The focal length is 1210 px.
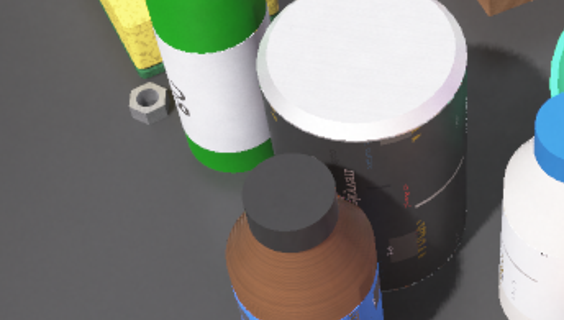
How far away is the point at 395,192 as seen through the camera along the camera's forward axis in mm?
428

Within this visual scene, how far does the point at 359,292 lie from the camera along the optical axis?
40.5cm

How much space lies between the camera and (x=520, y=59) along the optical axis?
21.62 inches

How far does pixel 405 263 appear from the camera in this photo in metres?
0.468

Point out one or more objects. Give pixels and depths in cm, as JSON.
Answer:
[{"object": "bottle", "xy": [207, 23], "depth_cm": 45.5}, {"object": "nut", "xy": [146, 96], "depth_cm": 55.8}]
